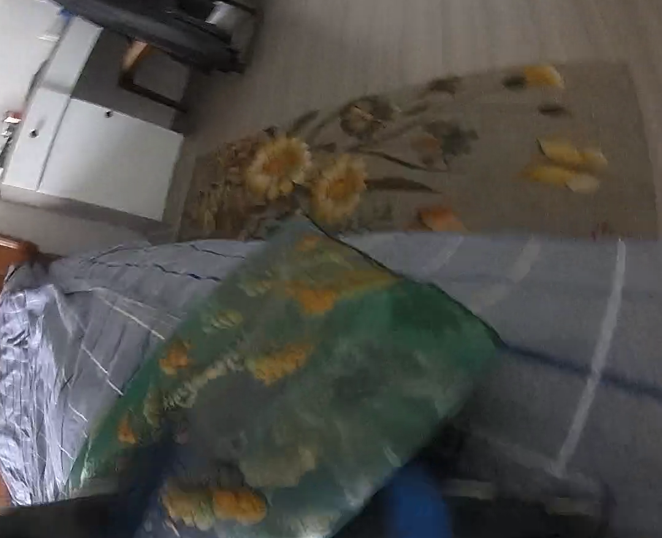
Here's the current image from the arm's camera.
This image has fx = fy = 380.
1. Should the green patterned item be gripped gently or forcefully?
Gently
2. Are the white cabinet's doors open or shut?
They look shut
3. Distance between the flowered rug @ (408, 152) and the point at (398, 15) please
47.2 cm
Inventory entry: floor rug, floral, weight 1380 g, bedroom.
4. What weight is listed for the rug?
1380 g
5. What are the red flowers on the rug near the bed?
The large flowers on the rug are yellow, not red.
